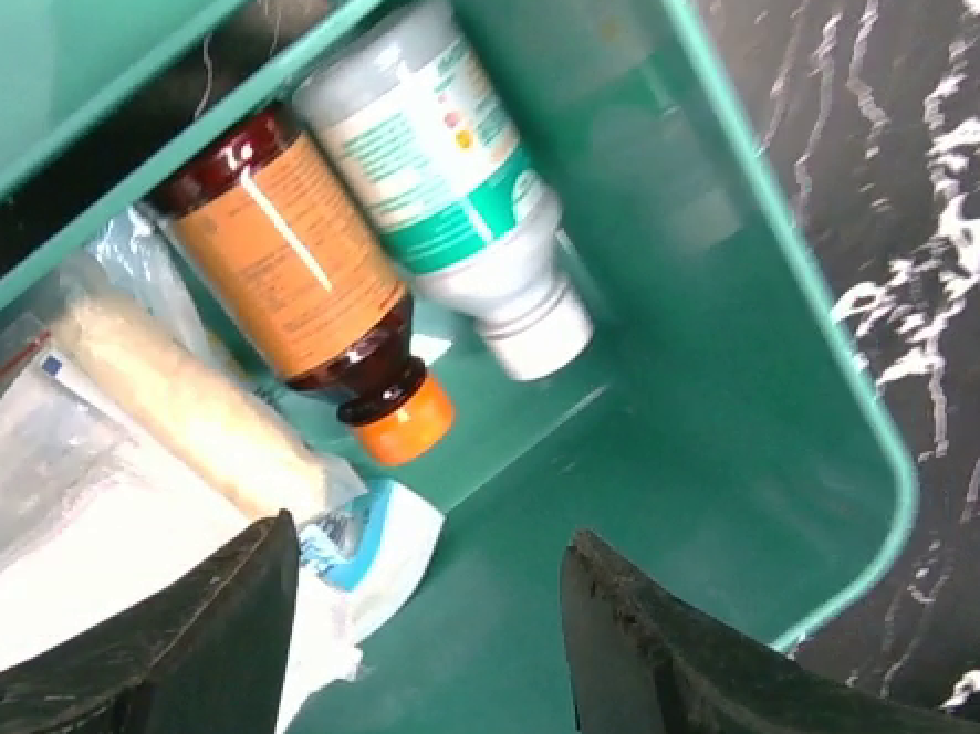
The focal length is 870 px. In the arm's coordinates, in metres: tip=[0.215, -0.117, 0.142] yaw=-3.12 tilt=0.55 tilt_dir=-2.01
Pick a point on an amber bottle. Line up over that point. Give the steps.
Amber bottle: at (266, 222)
Spot straight below the gripper: (343, 379)
Gap right in the image ≈ -0.017 m
Gap up in the image ≈ 0.041 m
Image right, in the arm's axes = (cos(yaw), sin(yaw)) = (cos(-3.12), sin(-3.12)) = (-1.000, -0.022)
Image up, in the arm's axes = (-sin(yaw), cos(yaw)) = (0.022, -1.000)
Move = gap right × image right + gap up × image up = -0.017 × (-1.000, -0.022) + 0.041 × (0.022, -1.000) = (0.018, -0.041) m
New position = tip + move = (0.215, -0.117) + (0.018, -0.041) = (0.233, -0.158) m
Distance to move = √(0.018² + (-0.041)²) = 0.045 m
Already lined up (within 0.02 m)? 0.045 ≥ 0.02, so no
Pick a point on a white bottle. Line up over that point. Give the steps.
White bottle: at (403, 111)
Spot straight below the gripper: (343, 379)
Gap right in the image ≈ 0.016 m
Gap up in the image ≈ 0.066 m
Image right, in the arm's axes = (cos(yaw), sin(yaw)) = (cos(-3.12), sin(-3.12)) = (-1.000, -0.022)
Image up, in the arm's axes = (-sin(yaw), cos(yaw)) = (0.022, -1.000)
Move = gap right × image right + gap up × image up = 0.016 × (-1.000, -0.022) + 0.066 × (0.022, -1.000) = (-0.015, -0.066) m
New position = tip + move = (0.215, -0.117) + (-0.015, -0.066) = (0.200, -0.183) m
Distance to move = √((-0.015)² + (-0.066)²) = 0.068 m
Already lined up (within 0.02 m)? 0.068 ≥ 0.02, so no
